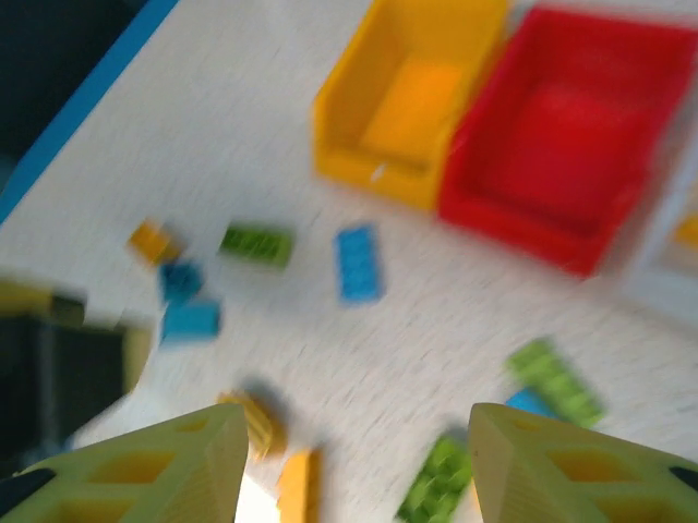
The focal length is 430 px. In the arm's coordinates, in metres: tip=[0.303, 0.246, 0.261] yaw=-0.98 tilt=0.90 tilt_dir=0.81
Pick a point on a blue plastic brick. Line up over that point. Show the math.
Blue plastic brick: at (354, 244)
Going straight down, the gripper lands at: (442, 443)
Gap right in the picture ≈ -0.059 m
Gap up in the picture ≈ 0.158 m
Picture right, in the arm's axes = (cos(yaw), sin(yaw)) = (cos(-0.98), sin(-0.98)) = (0.557, -0.830)
Picture up, in the arm's axes = (-sin(yaw), cos(yaw)) = (0.830, 0.557)
Move = gap right × picture right + gap up × picture up = -0.059 × (0.557, -0.830) + 0.158 × (0.830, 0.557) = (0.098, 0.137) m
Goal = tip + move = (0.303, 0.246) + (0.098, 0.137) = (0.401, 0.383) m
Length of the move = √(0.098² + 0.137²) = 0.168 m
Lined up already (within 0.02 m)? 0.168 ≥ 0.02, so no
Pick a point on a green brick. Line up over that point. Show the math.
Green brick: at (267, 245)
Going straight down, the gripper lands at: (442, 443)
Gap right in the picture ≈ -0.142 m
Gap up in the picture ≈ 0.169 m
Picture right, in the arm's axes = (cos(yaw), sin(yaw)) = (cos(-0.98), sin(-0.98)) = (0.557, -0.830)
Picture up, in the arm's axes = (-sin(yaw), cos(yaw)) = (0.830, 0.557)
Move = gap right × picture right + gap up × picture up = -0.142 × (0.557, -0.830) + 0.169 × (0.830, 0.557) = (0.061, 0.212) m
Goal = tip + move = (0.303, 0.246) + (0.061, 0.212) = (0.364, 0.458) m
Length of the move = √(0.061² + 0.212²) = 0.221 m
Lined up already (within 0.02 m)? 0.221 ≥ 0.02, so no
